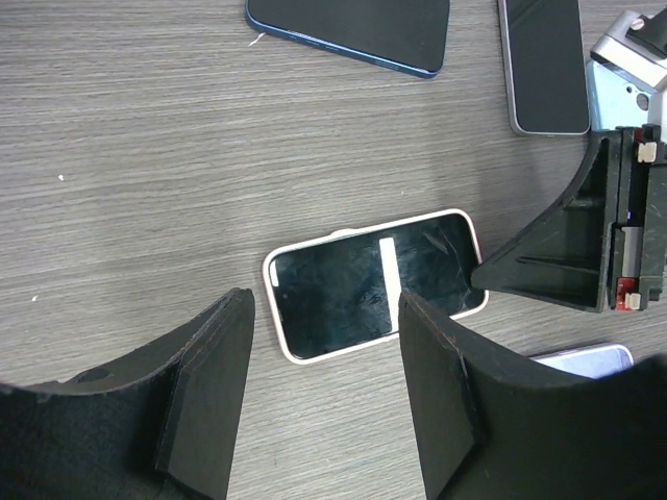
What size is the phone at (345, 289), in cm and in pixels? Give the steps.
True size: about 15.2 cm
Opposite edges: (271, 312), (478, 251)
Size in the image = sqrt((478 - 271)^2 + (312 - 251)^2) = 216 px
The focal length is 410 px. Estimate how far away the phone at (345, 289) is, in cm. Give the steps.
Depth = focal length * true size / size in the image = 410 * 15.2 / 216 = 28.9 cm
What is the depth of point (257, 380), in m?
0.258
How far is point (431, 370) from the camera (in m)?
0.103
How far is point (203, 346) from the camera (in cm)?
9.5
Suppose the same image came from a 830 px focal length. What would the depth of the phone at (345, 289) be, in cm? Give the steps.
Depth = focal length * true size / size in the image = 830 * 15.2 / 216 = 58.4 cm
